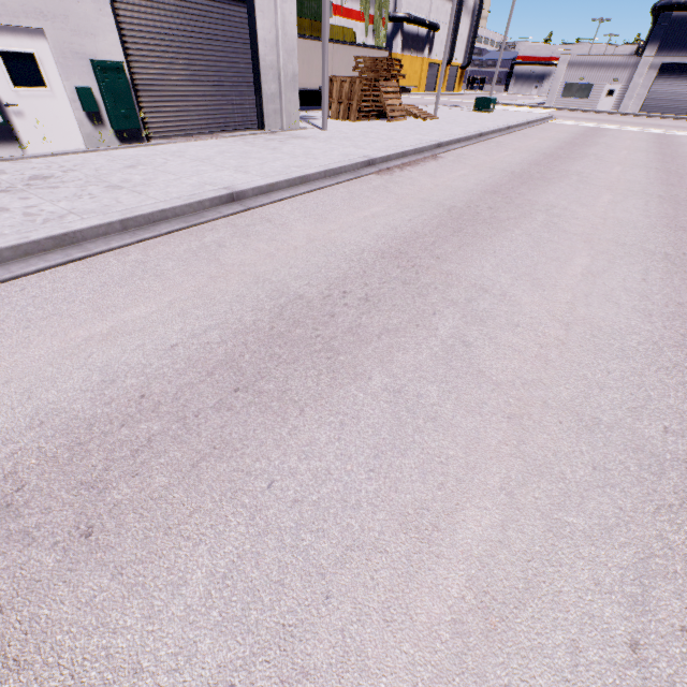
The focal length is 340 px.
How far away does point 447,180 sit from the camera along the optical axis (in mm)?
9305

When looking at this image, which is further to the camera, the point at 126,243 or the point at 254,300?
the point at 126,243

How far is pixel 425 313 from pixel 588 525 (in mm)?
2419

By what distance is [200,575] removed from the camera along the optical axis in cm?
182

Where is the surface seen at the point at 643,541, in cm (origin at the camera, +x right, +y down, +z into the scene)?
(180, 119, 206)

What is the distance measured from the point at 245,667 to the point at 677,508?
2739 millimetres

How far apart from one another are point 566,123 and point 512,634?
33.9m

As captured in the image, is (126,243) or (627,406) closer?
(627,406)

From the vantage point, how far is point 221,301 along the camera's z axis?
3.99 meters

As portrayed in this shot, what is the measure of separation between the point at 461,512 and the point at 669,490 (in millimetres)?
1494

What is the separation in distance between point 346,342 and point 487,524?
196 centimetres

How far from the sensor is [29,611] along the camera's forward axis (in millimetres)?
1675

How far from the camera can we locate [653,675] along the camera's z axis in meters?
1.59

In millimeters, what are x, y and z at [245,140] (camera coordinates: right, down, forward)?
(-3306, -6847, 11562)

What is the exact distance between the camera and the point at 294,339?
11.4ft

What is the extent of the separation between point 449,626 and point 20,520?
2.45 metres

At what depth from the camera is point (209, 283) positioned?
14.1 ft

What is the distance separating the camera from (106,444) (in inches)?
95.3

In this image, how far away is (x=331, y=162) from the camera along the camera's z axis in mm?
9227

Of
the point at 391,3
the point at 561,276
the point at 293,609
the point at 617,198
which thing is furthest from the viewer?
the point at 391,3

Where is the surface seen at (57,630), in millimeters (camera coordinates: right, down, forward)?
(-1352, 1357, 1623)

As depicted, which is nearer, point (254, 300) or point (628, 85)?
point (254, 300)

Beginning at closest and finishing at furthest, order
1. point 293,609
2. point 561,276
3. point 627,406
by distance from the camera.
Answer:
point 293,609
point 627,406
point 561,276
